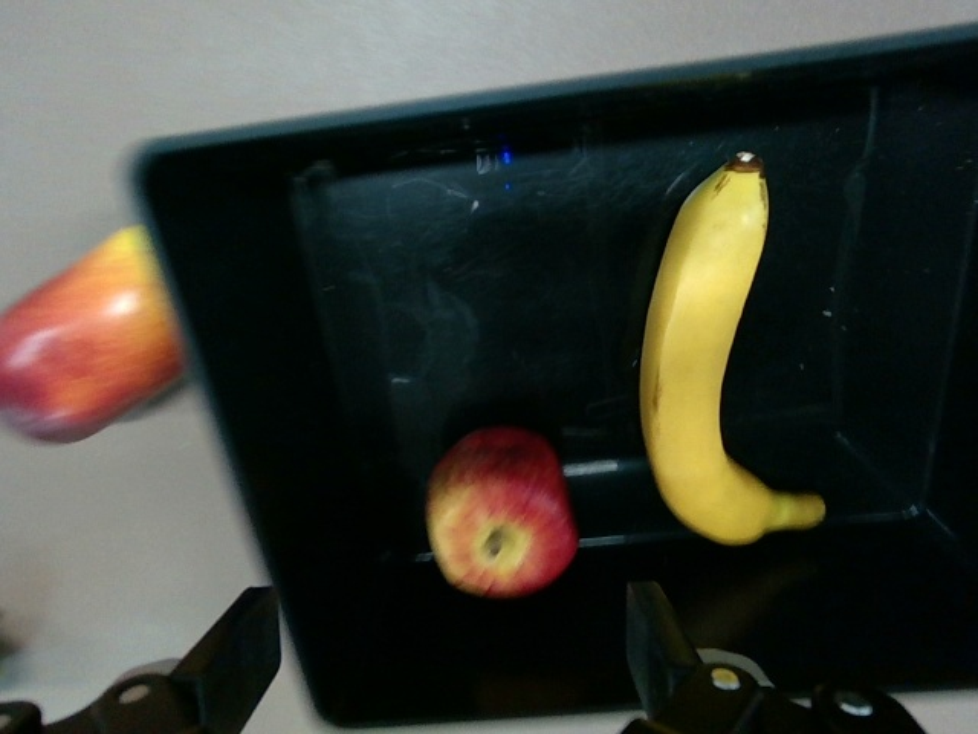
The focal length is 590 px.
- the small red apple at (501, 511) left/right of gripper: right
- TCP to the small red apple at (501, 511) along tool axis: 3.4 inches
